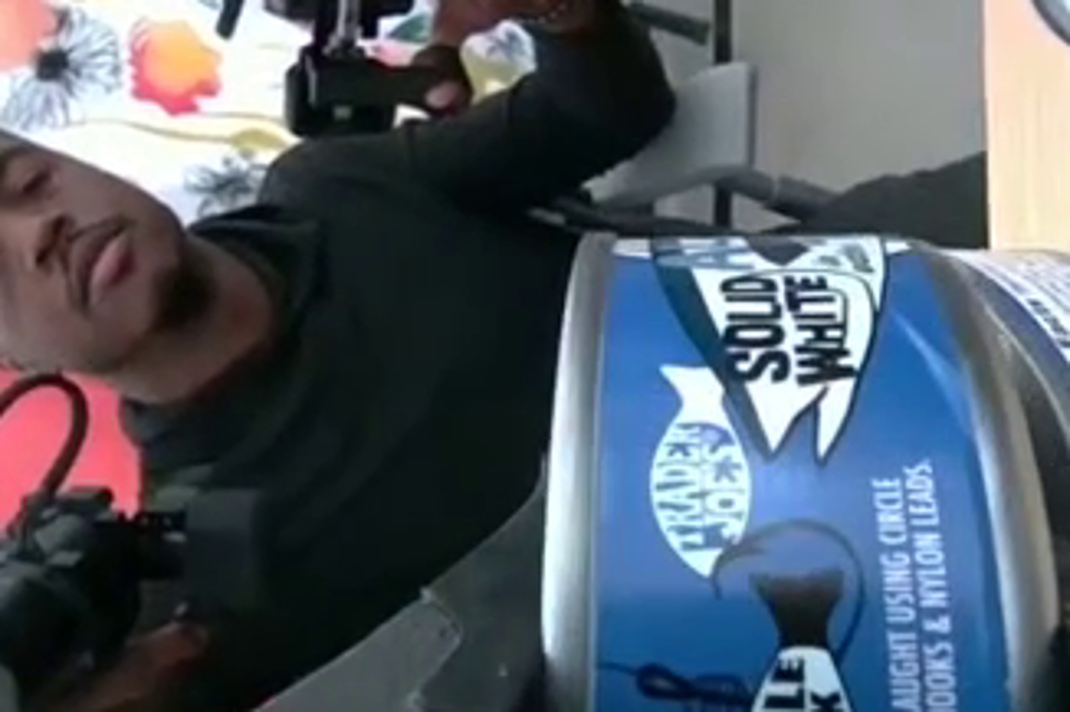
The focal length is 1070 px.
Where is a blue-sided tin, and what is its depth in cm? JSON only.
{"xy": [799, 618], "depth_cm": 7.2}
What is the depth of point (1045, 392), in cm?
12.2
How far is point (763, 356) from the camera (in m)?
0.08
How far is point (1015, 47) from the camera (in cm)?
33.8
